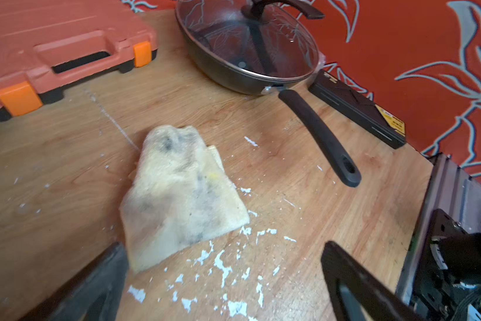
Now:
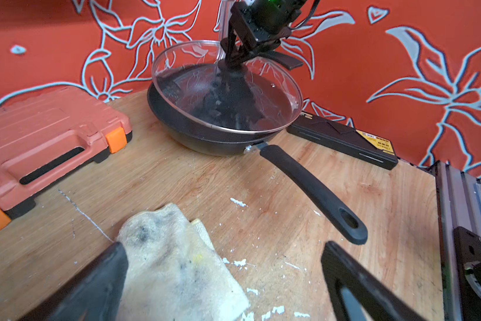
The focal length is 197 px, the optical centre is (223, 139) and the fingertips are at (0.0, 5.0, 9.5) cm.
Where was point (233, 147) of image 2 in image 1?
[253, 82]
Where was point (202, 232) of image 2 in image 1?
[217, 157]
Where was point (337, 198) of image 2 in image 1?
[342, 147]
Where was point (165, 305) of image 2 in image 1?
[184, 202]
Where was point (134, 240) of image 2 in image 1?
[160, 146]
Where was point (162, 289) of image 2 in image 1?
[182, 190]
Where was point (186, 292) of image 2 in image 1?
[200, 198]
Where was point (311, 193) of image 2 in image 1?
[320, 138]
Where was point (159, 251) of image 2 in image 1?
[181, 161]
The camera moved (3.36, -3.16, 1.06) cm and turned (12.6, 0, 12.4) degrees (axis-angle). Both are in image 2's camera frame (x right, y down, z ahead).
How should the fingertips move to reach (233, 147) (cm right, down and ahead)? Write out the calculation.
Same point in image 1: (253, 82)
Lens distortion: small, but non-square pixels can throw off triangulation
Depth by eye ≈ 33.5 cm
Right of the camera ≈ 1.7 cm
Down from the camera ≈ 1.2 cm
From the fingertips = (right, down, depth) − fingertips = (1.7, 1.2, 33.5) − (0.0, 5.0, 9.5) = (1.7, -3.8, 24.0) cm
Between the fingers? no
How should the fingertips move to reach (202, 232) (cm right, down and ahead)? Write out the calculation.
Same point in image 1: (217, 157)
Lens distortion: small, but non-square pixels can throw off triangulation
Depth by eye ≈ 28.4 cm
Right of the camera ≈ -3.1 cm
Down from the camera ≈ 12.7 cm
From the fingertips = (right, down, depth) − fingertips = (-3.1, 12.7, 28.4) − (0.0, 5.0, 9.5) = (-3.1, 7.7, 18.9) cm
Between the fingers? no
